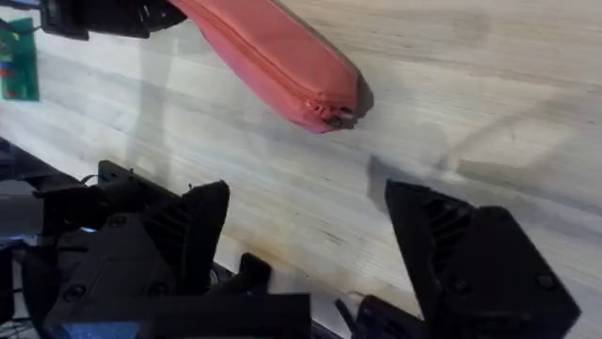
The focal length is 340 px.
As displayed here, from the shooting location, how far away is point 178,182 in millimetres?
512

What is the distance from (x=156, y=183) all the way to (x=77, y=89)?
0.252 metres

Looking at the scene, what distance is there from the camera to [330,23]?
14.13 inches

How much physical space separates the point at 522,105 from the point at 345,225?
20.2 cm

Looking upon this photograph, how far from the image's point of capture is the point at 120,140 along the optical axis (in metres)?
0.572

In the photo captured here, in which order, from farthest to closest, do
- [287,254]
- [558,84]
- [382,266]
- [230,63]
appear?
1. [287,254]
2. [382,266]
3. [230,63]
4. [558,84]

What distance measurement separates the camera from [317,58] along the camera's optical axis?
32.0 cm

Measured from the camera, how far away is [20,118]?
745 millimetres

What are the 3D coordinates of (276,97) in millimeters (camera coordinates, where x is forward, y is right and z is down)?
(310, -26, -61)

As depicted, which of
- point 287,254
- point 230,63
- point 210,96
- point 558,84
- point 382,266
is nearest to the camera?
point 558,84

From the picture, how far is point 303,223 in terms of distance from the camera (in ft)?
1.337

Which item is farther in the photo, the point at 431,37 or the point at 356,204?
the point at 356,204

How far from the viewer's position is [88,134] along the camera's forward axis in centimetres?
61.7

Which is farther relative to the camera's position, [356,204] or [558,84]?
[356,204]

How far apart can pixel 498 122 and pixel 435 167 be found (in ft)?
0.212

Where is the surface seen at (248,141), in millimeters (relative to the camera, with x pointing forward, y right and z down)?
(434, -71, -29)

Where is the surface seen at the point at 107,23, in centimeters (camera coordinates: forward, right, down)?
(33.1, -19.0, -13.6)

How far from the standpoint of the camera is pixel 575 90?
0.870ft

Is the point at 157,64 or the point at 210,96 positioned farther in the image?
the point at 157,64

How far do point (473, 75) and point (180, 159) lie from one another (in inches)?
15.48

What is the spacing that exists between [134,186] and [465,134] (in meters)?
0.467

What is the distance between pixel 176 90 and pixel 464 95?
375mm

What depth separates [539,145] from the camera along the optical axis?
0.923 feet
